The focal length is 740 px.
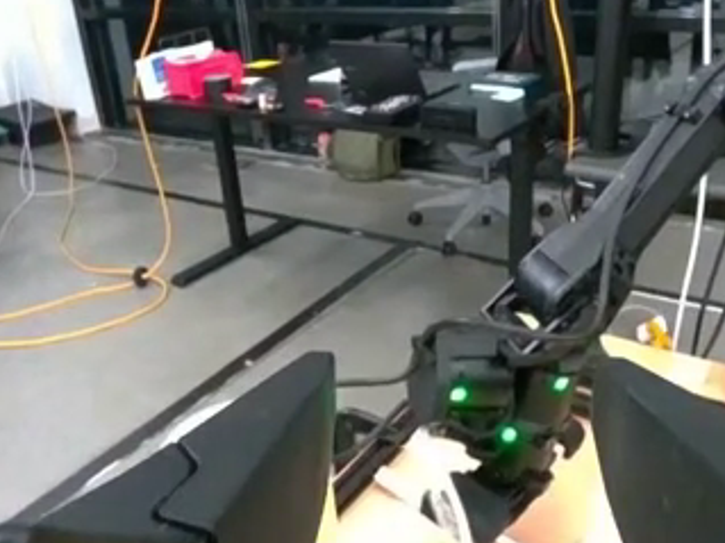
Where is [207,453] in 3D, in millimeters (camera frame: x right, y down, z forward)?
(-15, 18, 73)

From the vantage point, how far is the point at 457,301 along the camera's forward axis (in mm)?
2825

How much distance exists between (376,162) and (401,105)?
1736 millimetres

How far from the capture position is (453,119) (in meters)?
2.16

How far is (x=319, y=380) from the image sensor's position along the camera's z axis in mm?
95

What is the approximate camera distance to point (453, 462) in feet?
2.50

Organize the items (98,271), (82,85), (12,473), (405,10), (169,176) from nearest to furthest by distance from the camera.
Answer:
1. (12,473)
2. (98,271)
3. (405,10)
4. (169,176)
5. (82,85)

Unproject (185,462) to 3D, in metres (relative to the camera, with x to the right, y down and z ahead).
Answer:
(-0.017, 0.018, 0.072)

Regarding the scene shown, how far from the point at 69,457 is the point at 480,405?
6.445ft

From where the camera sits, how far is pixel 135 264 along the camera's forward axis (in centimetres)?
339.9

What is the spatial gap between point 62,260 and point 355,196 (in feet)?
4.87

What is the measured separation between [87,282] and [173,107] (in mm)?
991

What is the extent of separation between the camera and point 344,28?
4.07 m

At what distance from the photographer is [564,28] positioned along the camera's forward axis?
2409 millimetres

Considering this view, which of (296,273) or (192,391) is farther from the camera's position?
(296,273)

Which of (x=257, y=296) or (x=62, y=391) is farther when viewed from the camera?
(x=257, y=296)

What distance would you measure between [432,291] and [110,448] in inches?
51.97

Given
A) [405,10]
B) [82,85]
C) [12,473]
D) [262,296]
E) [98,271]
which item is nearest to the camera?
[12,473]

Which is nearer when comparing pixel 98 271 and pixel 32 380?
pixel 32 380

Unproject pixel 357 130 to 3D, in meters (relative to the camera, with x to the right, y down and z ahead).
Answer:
(-0.012, -0.433, 2.252)

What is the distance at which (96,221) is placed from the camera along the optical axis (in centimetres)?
389.9

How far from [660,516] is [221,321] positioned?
284.6 centimetres

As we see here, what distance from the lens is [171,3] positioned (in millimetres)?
4756
